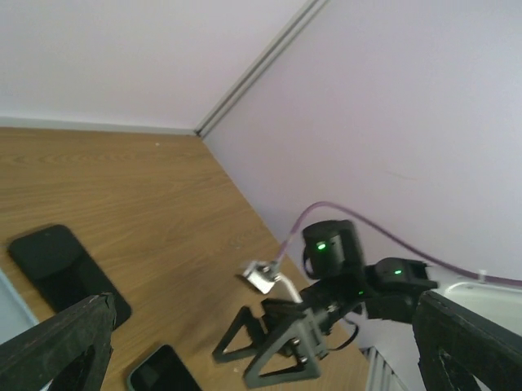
The gripper tips — how far from the phone at (50, 254)?
A) 365 millimetres
B) 582 millimetres
-> A) 365 millimetres
